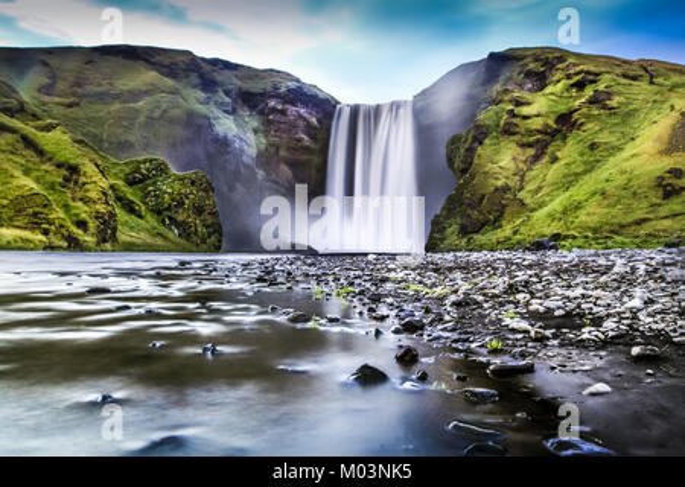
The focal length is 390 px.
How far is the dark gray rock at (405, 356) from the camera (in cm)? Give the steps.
Opposite edges: (394, 356), (419, 356)
True size ≈ 29.6 cm
Apparent size = 419 - 394 = 25 px
Depth = focal length × true size / apparent size = 390 × 29.6 / 25 = 461.8 cm
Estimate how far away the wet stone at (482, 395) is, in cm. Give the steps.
Opposite edges: (462, 395), (499, 395)
True size ≈ 32.9 cm
Apparent size = 499 - 462 = 37 px
Depth = focal length × true size / apparent size = 390 × 32.9 / 37 = 346.8 cm
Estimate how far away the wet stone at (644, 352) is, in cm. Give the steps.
Opposite edges: (629, 352), (661, 353)
True size ≈ 36.2 cm
Apparent size = √((661 - 629)² + (353 - 352)²) = 32 px
Depth = focal length × true size / apparent size = 390 × 36.2 / 32 = 441.2 cm
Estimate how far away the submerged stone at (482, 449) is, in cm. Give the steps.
Opposite edges: (464, 449), (505, 450)
True size ≈ 27.3 cm
Apparent size = √((505 - 464)² + (450 - 449)²) = 41 px
Depth = focal length × true size / apparent size = 390 × 27.3 / 41 = 259.7 cm
